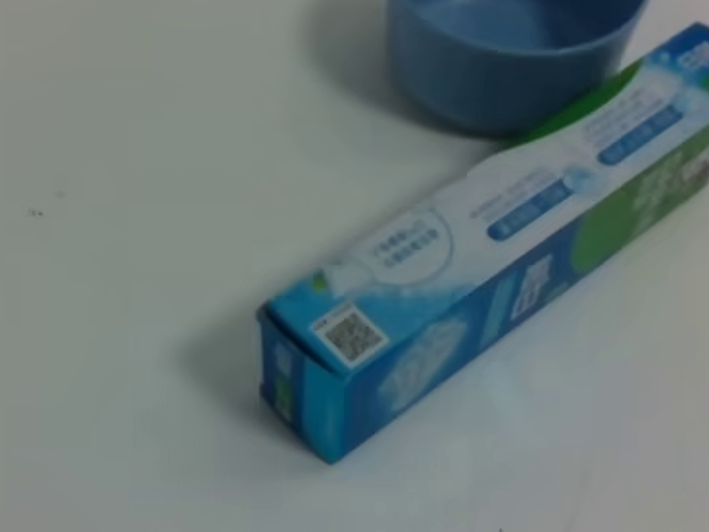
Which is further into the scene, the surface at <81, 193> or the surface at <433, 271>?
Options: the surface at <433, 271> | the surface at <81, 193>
the surface at <81, 193>

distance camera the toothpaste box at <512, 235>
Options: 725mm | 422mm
422mm

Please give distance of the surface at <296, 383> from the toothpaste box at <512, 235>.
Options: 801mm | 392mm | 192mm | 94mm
94mm

